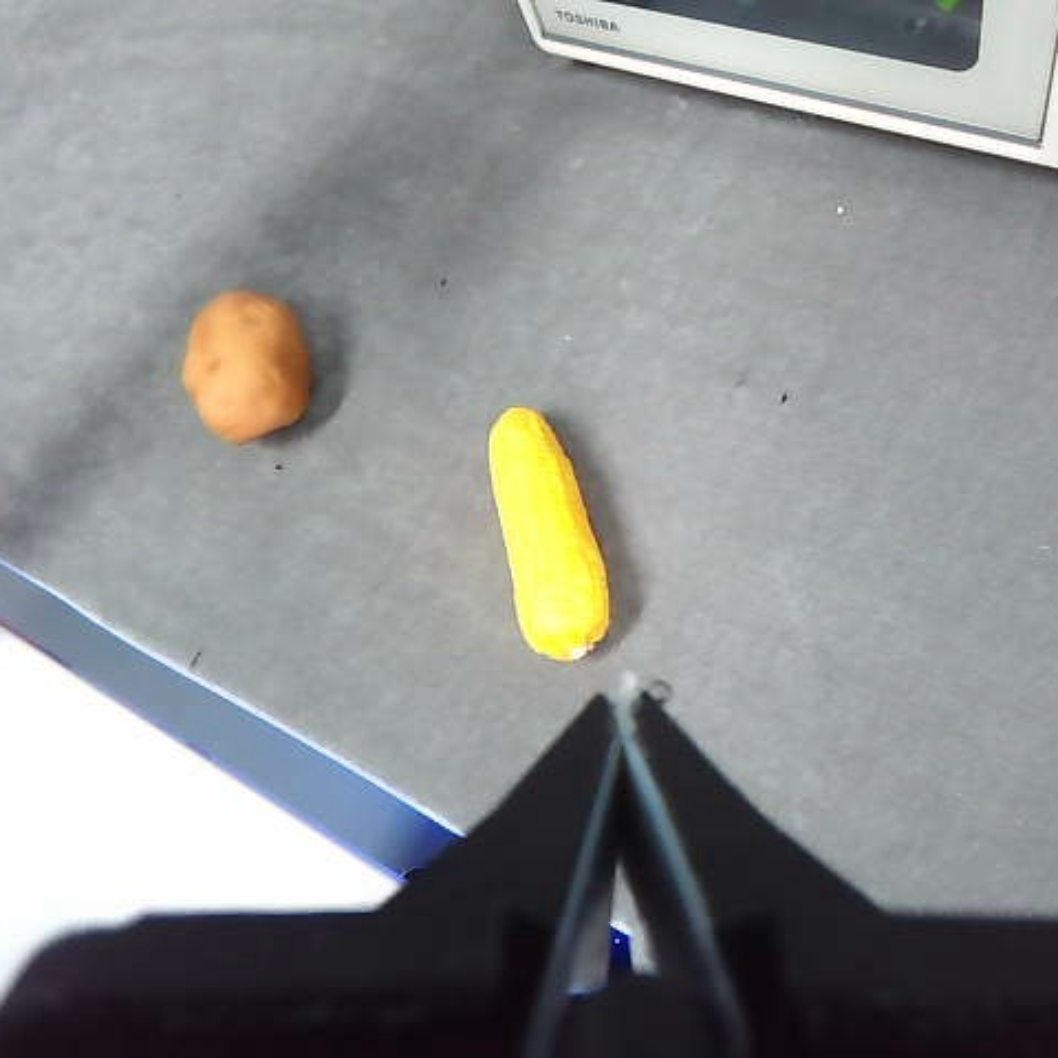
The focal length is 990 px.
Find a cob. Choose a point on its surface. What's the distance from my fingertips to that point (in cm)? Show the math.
Where the fingertips would meet: at (625, 717), depth: about 13.4 cm
Cob: at (547, 530), depth: about 45.9 cm
Ahead = object depth - fingertip depth = 45.9 - 13.4 = 32.5 cm
Right of the fingertips: about -3.6 cm
Down from the fingertips: about -2.4 cm
Distance = sqrt(ahead^2 + right^2 + down^2) = sqrt(32.5^2 + (-3.6)^2 + (-2.4)^2) = 32.8 cm
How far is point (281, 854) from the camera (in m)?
0.469
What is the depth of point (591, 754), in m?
0.108
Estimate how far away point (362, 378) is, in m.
0.568
